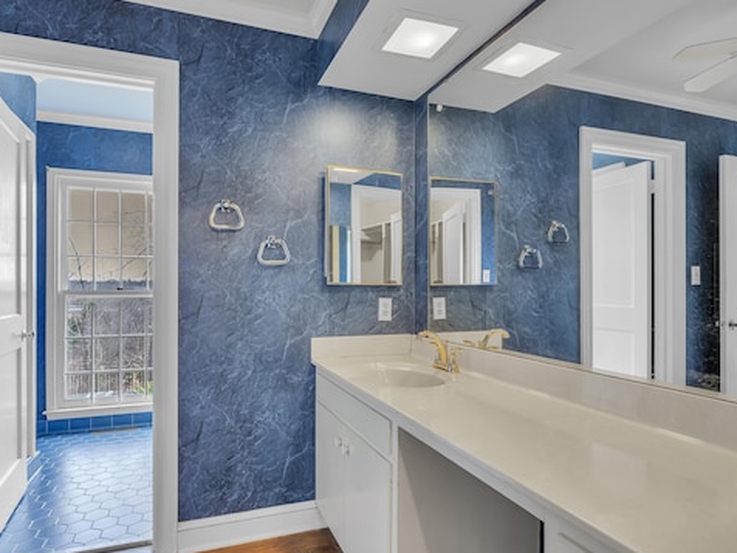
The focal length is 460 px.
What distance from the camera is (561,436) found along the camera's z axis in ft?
3.88

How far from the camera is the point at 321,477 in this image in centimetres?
212

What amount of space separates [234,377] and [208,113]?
1219mm

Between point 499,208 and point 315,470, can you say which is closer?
point 499,208

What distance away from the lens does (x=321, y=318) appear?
7.43 feet

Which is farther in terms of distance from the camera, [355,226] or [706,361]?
[355,226]

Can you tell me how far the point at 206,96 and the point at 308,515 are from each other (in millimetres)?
2044

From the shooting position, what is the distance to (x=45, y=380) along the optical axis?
3.50 m

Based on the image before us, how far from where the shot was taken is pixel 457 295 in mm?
2119

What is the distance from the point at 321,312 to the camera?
89.1 inches

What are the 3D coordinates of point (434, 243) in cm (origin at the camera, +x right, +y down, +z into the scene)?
(32, -16, 229)

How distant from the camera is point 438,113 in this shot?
2253 mm

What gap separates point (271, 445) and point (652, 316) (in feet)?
5.47

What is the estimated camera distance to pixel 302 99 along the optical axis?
7.31 ft

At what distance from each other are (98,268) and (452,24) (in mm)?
3411

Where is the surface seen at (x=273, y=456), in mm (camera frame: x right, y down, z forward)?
(-464, 865, 2158)

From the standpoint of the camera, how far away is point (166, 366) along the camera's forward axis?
6.43ft

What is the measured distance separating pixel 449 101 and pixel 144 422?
11.5 feet

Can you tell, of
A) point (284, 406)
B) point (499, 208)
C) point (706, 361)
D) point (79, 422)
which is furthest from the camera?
point (79, 422)

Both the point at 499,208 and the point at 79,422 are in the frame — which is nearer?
the point at 499,208

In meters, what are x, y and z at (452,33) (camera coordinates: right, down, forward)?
(0.32, -0.94, 1.79)

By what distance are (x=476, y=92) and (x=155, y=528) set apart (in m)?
2.37

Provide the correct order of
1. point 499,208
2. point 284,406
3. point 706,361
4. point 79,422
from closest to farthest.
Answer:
point 706,361
point 499,208
point 284,406
point 79,422
